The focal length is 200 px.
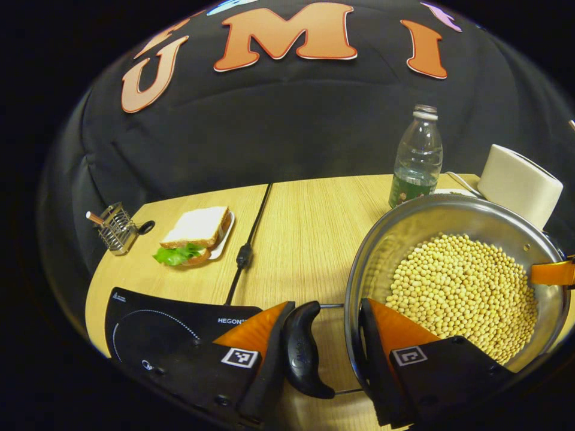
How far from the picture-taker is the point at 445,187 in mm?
351

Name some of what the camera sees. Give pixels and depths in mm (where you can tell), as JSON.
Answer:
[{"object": "induction cooktop", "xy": [148, 329]}, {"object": "sandwich", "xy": [196, 234], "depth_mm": 281}]

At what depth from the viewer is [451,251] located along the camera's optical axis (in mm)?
160

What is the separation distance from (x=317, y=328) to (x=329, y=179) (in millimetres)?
376

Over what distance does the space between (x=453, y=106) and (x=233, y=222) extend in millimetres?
614

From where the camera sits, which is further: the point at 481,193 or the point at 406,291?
the point at 481,193

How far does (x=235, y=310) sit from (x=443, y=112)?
594 mm

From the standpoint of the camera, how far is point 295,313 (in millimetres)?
112

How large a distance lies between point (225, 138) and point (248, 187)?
0.154m

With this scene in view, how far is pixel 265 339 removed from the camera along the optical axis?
86 mm

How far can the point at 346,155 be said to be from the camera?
42.4cm

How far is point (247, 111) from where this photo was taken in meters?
0.360

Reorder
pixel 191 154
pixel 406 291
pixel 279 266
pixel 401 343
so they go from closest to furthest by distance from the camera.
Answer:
pixel 401 343
pixel 406 291
pixel 279 266
pixel 191 154

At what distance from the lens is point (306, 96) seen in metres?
0.323

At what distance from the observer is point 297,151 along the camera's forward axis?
0.430m

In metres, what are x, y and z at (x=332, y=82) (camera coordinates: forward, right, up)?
(0.292, 0.075, 0.306)

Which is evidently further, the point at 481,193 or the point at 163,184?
the point at 163,184

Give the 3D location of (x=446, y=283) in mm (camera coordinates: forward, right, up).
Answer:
(134, 159, -82)
